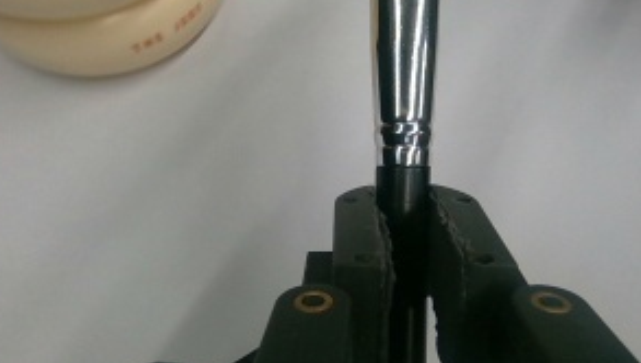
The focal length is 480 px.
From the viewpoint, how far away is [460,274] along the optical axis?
2.80 inches

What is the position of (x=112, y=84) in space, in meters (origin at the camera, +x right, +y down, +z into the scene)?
(-0.086, -0.040, 0.206)

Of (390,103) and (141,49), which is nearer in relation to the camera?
(390,103)

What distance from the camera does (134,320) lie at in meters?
0.171

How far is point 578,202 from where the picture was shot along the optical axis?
0.186 m

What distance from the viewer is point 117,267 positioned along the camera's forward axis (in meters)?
0.178

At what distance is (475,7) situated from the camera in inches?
8.71

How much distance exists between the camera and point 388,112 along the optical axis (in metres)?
0.087

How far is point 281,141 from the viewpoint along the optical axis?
0.196 meters

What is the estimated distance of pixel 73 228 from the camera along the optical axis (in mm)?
184

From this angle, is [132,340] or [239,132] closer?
[132,340]

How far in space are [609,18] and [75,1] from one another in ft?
0.745

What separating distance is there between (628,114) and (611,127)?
0.46 inches

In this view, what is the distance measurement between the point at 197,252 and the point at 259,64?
0.084 meters

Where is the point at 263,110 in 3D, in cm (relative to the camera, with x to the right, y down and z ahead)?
(-2.3, -2.9, 20.1)

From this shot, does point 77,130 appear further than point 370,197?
Yes

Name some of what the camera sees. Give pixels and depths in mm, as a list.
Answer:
- cream pot [84, 1]: 165 mm

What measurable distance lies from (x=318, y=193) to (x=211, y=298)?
5.6 centimetres
